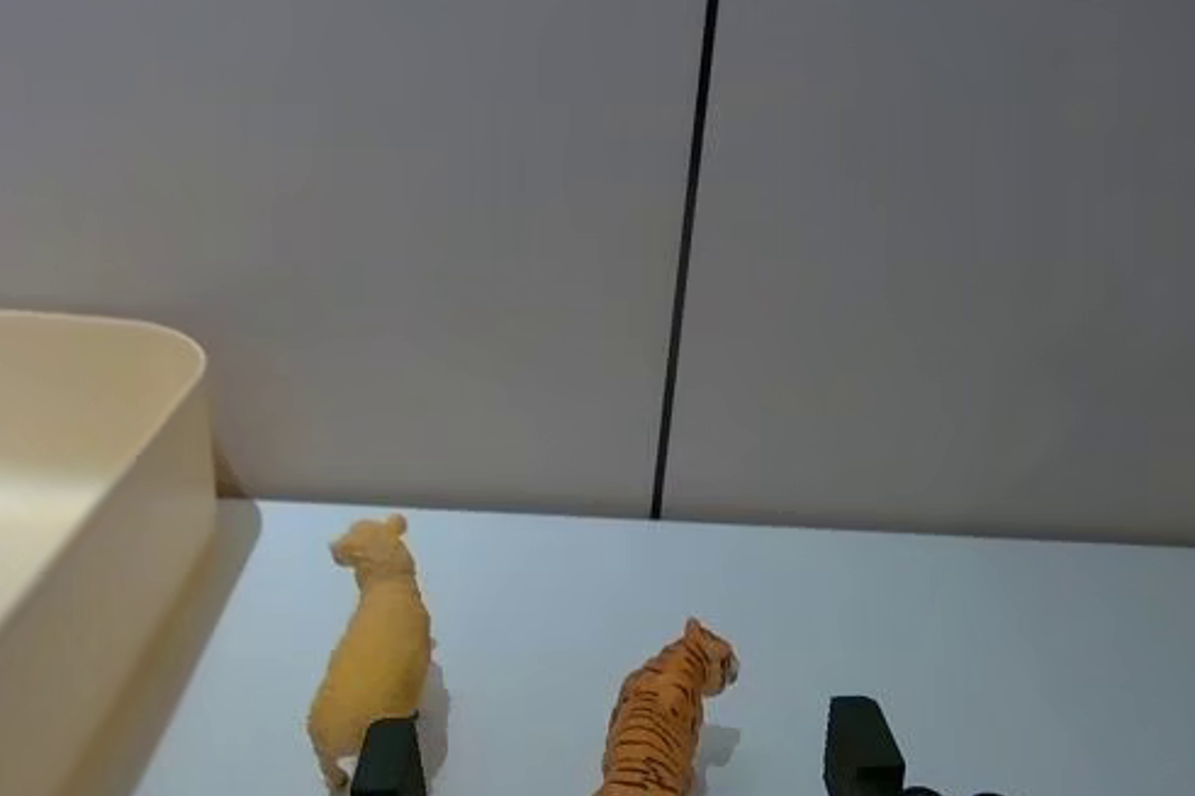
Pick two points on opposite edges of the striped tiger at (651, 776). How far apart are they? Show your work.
Actual span ~ 2.6 cm
Opposite edges: (602, 763), (694, 788)
Span in the image = sqrt((694 - 602)**2 + (788 - 763)**2) = 95 px
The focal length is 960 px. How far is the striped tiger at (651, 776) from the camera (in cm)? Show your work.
Depth = focal length * actual span / span in the image = 960 * 2.6 / 95 = 26.3 cm
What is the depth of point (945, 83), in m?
0.34
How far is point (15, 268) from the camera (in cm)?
37.6
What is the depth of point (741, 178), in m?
0.36
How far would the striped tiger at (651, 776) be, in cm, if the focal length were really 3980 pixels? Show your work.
Depth = focal length * actual span / span in the image = 3980 * 2.6 / 95 = 108.9 cm
